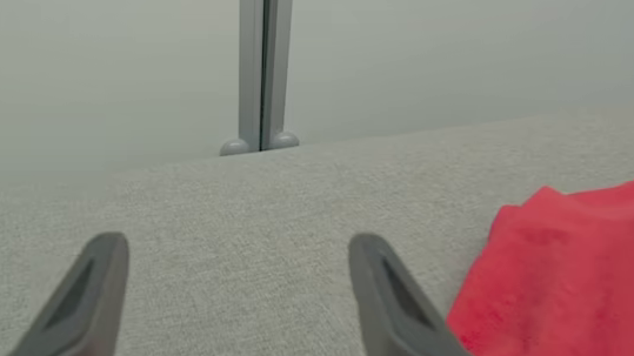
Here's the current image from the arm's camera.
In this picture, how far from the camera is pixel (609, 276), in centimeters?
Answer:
25.8
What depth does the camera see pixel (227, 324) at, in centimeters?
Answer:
25.8
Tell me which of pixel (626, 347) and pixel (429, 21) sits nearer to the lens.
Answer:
pixel (626, 347)
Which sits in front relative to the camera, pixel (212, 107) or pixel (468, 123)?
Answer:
pixel (212, 107)
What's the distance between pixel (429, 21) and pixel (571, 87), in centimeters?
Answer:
28.7
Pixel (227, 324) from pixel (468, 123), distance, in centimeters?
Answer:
68.6
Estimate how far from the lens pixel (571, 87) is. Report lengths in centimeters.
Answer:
91.9
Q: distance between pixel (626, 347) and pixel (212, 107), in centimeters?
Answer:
56.1
